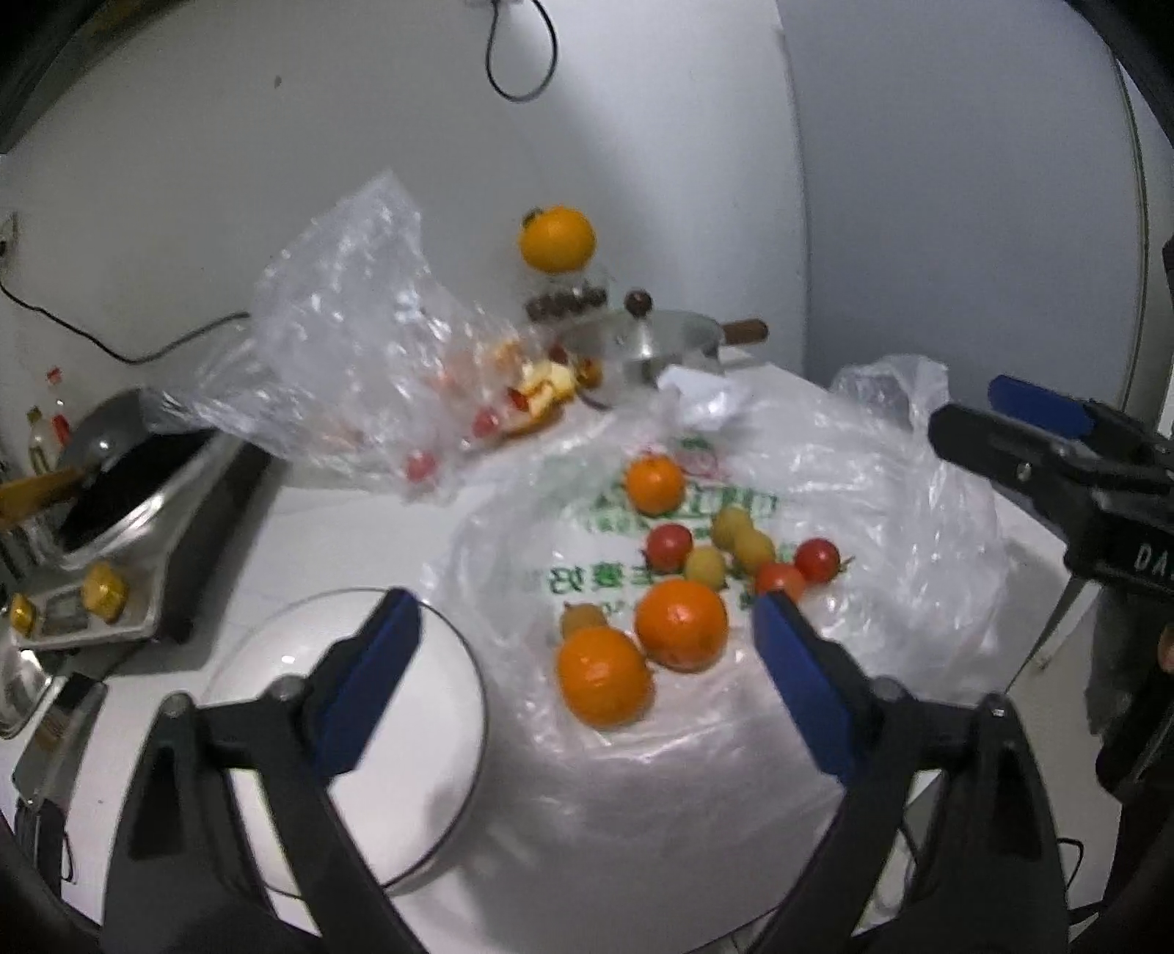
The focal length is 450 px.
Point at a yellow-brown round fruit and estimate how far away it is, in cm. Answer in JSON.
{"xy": [731, 521], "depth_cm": 25.7}
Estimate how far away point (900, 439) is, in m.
0.248
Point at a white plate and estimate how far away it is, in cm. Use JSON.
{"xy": [405, 796], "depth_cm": 15.0}
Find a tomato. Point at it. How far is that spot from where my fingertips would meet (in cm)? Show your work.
Where the fingertips would meet: at (582, 591), depth ≈ 13.1 cm
Tomato: at (666, 548), depth ≈ 25.0 cm
Ahead = object depth - fingertip depth = 25.0 - 13.1 = 11.9 cm
Right of the fingertips ≈ 4.8 cm
Down from the fingertips ≈ 0.7 cm
Total distance = sqrt(ahead^2 + right^2 + down^2) = sqrt(11.9^2 + 4.8^2 + 0.7^2) = 12.9 cm
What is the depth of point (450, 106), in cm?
45.8
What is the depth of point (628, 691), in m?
0.168
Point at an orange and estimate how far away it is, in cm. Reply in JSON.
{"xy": [682, 624], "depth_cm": 18.6}
